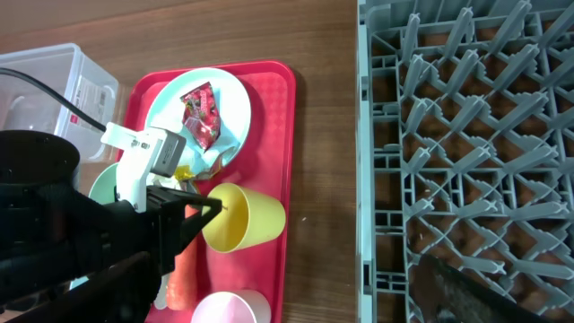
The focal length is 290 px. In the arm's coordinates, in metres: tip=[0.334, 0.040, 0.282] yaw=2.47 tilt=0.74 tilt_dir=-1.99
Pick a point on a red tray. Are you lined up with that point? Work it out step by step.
Red tray: pixel (249, 268)
Spot straight below the gripper: (336, 250)
Gap right in the image ≈ -0.116 m
Gap up in the image ≈ -0.024 m
Image right, in the arm's axes = (cos(yaw), sin(yaw)) = (cos(2.47), sin(2.47)) = (-0.783, 0.622)
Image up, in the arm's axes = (-sin(yaw), cos(yaw)) = (-0.622, -0.783)
Move = gap right × image right + gap up × image up = -0.116 × (-0.783, 0.622) + (-0.024) × (-0.622, -0.783) = (0.106, -0.053) m
Target = tip + move = (0.334, 0.040) + (0.106, -0.053) = (0.440, -0.013) m
Distance to move = √(0.106² + (-0.053)²) = 0.119 m
Lined up (within 0.02 m)? 0.119 ≥ 0.02, so no
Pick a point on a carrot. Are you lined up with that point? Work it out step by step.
Carrot: pixel (182, 283)
Spot straight below the gripper: (336, 250)
Gap right in the image ≈ -0.198 m
Gap up in the image ≈ -0.044 m
Image right, in the arm's axes = (cos(yaw), sin(yaw)) = (cos(2.47), sin(2.47)) = (-0.783, 0.622)
Image up, in the arm's axes = (-sin(yaw), cos(yaw)) = (-0.622, -0.783)
Move = gap right × image right + gap up × image up = -0.198 × (-0.783, 0.622) + (-0.044) × (-0.622, -0.783) = (0.182, -0.089) m
Target = tip + move = (0.334, 0.040) + (0.182, -0.089) = (0.516, -0.049) m
Distance to move = √(0.182² + (-0.089)²) = 0.203 m
Lined up (within 0.02 m)? 0.203 ≥ 0.02, so no
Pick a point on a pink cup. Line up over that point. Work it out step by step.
Pink cup: pixel (239, 306)
Spot straight below the gripper: (336, 250)
Gap right in the image ≈ -0.101 m
Gap up in the image ≈ -0.057 m
Image right, in the arm's axes = (cos(yaw), sin(yaw)) = (cos(2.47), sin(2.47)) = (-0.783, 0.622)
Image up, in the arm's axes = (-sin(yaw), cos(yaw)) = (-0.622, -0.783)
Move = gap right × image right + gap up × image up = -0.101 × (-0.783, 0.622) + (-0.057) × (-0.622, -0.783) = (0.115, -0.018) m
Target = tip + move = (0.334, 0.040) + (0.115, -0.018) = (0.449, 0.022) m
Distance to move = √(0.115² + (-0.018)²) = 0.116 m
Lined up before the move (within 0.02 m)? 0.116 ≥ 0.02, so no
